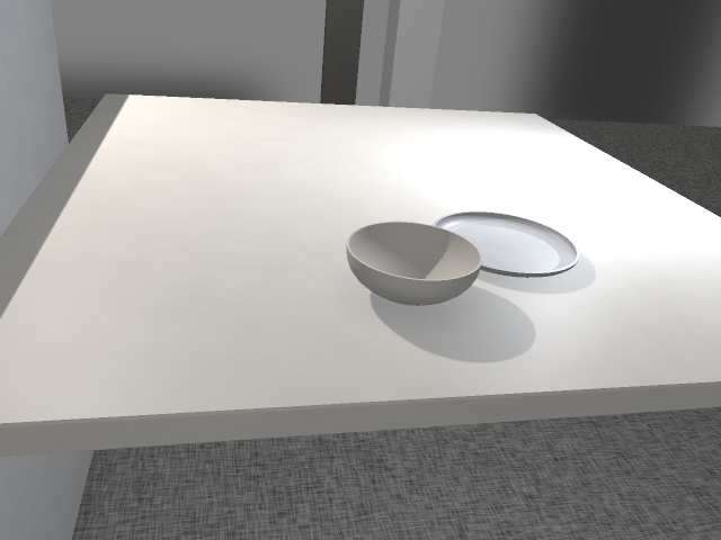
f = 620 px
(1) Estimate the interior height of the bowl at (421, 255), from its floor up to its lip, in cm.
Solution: 5 centimeters
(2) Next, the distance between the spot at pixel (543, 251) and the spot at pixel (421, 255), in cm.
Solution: 18 centimeters
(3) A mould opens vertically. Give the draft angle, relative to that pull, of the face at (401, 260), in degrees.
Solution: 54 deg
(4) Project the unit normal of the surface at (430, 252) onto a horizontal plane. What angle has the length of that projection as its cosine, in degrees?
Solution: 39 deg
